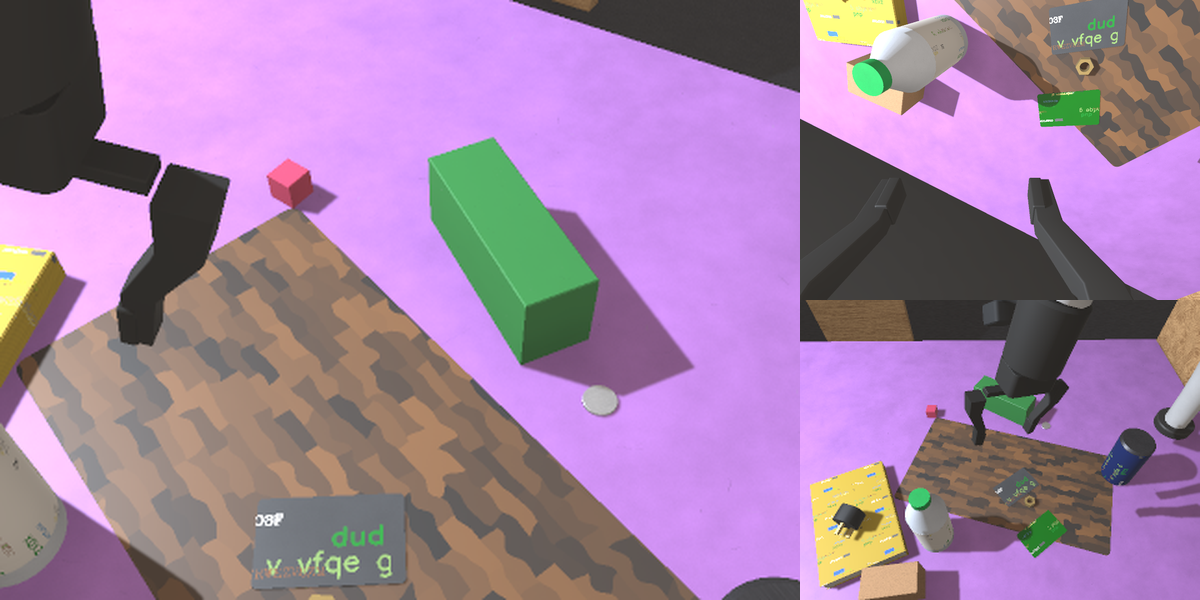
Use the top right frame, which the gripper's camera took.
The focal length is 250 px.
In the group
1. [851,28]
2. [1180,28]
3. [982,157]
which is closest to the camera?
[1180,28]

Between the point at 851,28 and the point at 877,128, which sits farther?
the point at 877,128

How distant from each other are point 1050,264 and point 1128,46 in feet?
1.806

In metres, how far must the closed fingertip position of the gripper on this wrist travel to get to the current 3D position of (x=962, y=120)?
0.302

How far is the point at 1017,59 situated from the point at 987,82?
5.7 cm

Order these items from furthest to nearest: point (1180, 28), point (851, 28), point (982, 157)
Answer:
1. point (982, 157)
2. point (851, 28)
3. point (1180, 28)

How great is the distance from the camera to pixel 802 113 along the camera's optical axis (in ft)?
1.667

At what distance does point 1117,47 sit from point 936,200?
52.7cm

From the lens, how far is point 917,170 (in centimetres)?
52.1

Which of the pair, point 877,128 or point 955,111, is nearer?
point 955,111

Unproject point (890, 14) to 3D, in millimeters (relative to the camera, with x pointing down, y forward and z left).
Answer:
(-177, 321, 142)

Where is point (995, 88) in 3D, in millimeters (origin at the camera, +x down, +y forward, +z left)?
(-93, 371, 7)

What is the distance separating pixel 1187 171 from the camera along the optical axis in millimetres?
371

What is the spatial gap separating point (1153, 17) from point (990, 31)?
19.1 centimetres

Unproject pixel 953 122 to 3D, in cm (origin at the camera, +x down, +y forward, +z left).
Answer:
(-4.7, 42.6, 8.0)

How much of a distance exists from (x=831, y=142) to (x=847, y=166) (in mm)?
88

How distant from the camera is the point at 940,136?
1.478ft

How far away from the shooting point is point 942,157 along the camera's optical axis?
18.92 inches

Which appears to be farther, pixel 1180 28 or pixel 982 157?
pixel 982 157

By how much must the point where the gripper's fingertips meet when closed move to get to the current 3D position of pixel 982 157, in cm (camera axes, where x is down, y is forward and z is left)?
(-0.6, 32.6, 1.6)

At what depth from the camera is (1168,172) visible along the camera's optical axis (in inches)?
14.92

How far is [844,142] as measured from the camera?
2.134 ft

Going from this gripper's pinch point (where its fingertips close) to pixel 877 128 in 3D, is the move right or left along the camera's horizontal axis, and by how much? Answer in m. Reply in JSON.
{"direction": "left", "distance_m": 0.223}

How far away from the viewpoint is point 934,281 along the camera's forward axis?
0.506 metres

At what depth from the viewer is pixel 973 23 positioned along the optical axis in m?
0.326

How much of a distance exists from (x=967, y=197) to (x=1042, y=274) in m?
0.291
